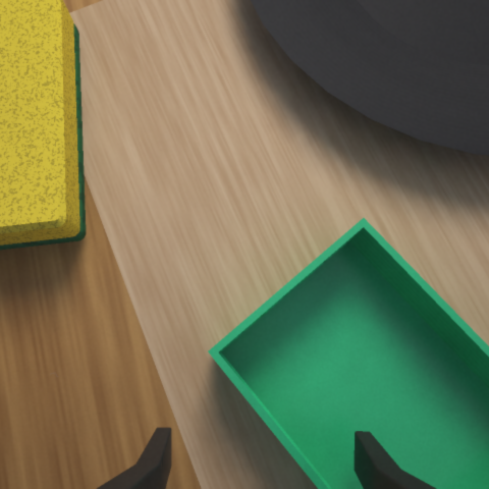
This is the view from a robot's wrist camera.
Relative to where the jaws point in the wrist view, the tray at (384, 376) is 2 centimetres up.
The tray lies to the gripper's right.
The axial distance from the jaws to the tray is 2 centimetres.
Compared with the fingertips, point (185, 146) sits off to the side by 3 centimetres left.
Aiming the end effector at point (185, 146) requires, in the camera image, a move up.
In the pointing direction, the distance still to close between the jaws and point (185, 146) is 5 centimetres.
